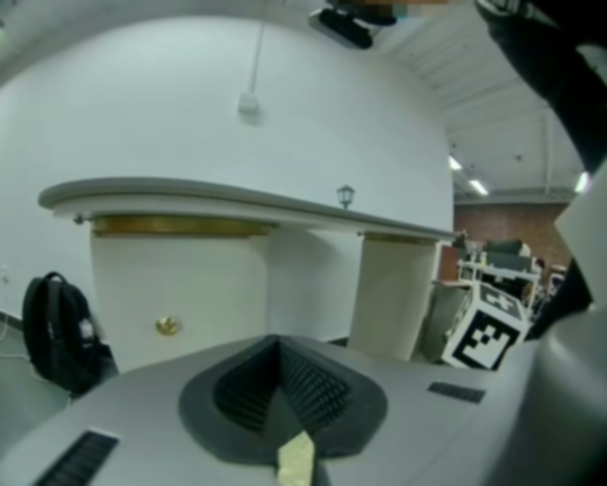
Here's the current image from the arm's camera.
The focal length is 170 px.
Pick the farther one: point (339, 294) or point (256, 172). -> point (339, 294)
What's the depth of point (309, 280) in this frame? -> 33.7 inches
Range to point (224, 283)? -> 8.8 inches
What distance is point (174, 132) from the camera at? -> 21.9 inches
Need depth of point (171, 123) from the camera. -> 21.5 inches
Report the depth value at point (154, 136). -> 20.5 inches
